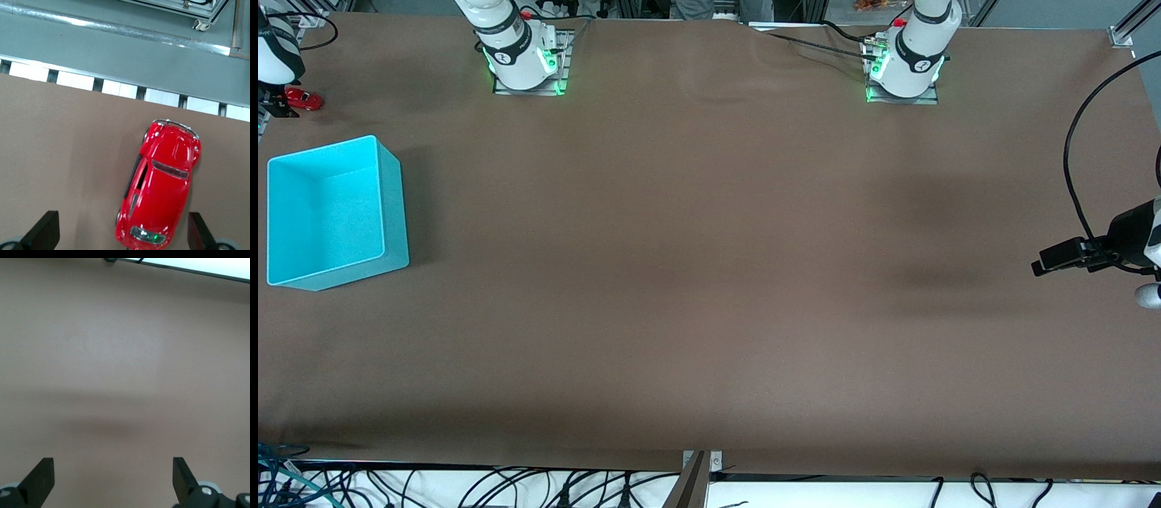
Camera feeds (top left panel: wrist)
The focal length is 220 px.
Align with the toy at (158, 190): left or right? Right
